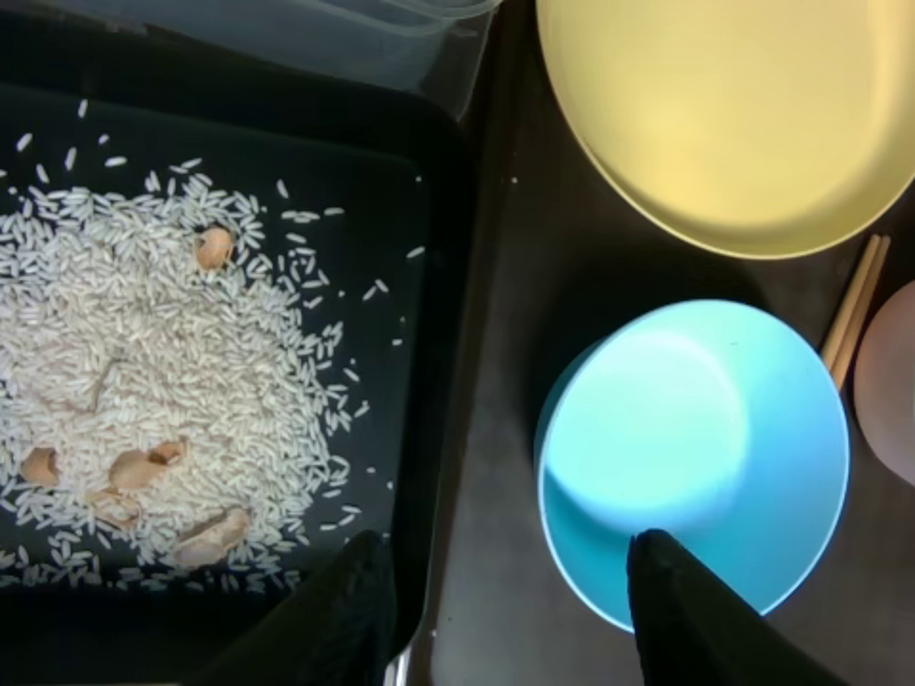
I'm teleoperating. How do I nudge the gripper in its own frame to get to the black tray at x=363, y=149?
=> Left 51 mm, up 37 mm, forward 160 mm.
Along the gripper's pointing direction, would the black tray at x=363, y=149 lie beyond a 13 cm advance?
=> Yes.
